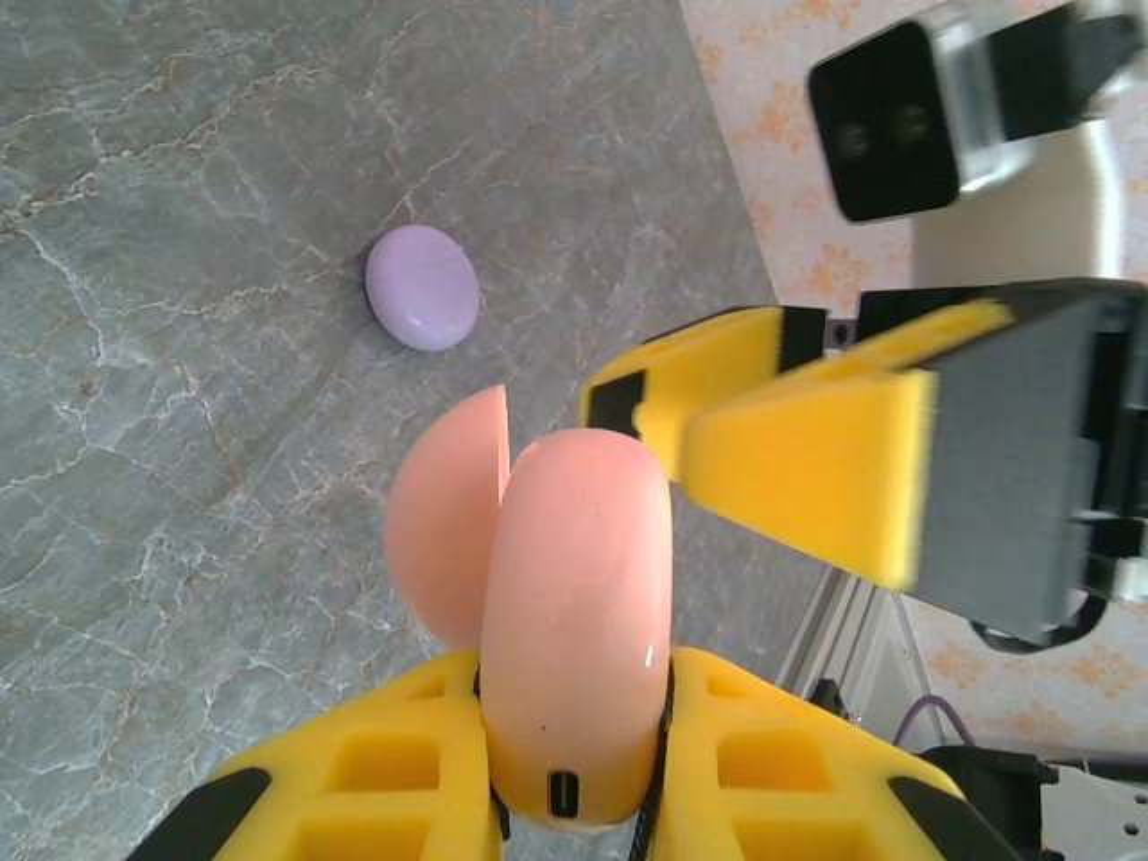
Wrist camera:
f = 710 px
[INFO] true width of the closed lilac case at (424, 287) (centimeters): 5
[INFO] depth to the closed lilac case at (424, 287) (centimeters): 27
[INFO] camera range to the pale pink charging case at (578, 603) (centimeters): 7
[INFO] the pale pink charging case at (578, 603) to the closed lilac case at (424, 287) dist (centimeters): 22
